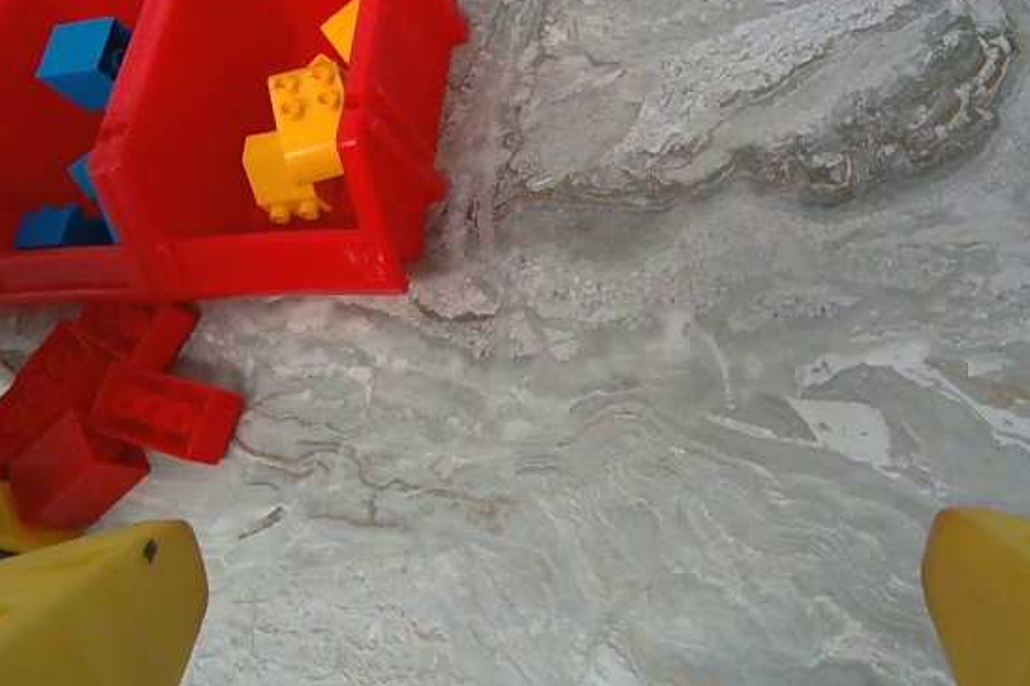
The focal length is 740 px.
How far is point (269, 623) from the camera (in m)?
0.292
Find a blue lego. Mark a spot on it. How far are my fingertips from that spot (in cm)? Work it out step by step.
Where the fingertips would meet: at (565, 551), depth ≈ 9.3 cm
Blue lego: at (85, 51), depth ≈ 35.7 cm
Forward = object depth − fingertip depth = 35.7 − 9.3 = 26.4 cm
Right of the fingertips ≈ -23.3 cm
Down from the fingertips ≈ -14.5 cm
Distance = √(forward² + right² + down²) = √(26.4² + (-23.3)² + (-14.5)²) = 38.1 cm
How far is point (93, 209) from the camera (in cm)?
40.4
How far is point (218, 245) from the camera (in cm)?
30.8
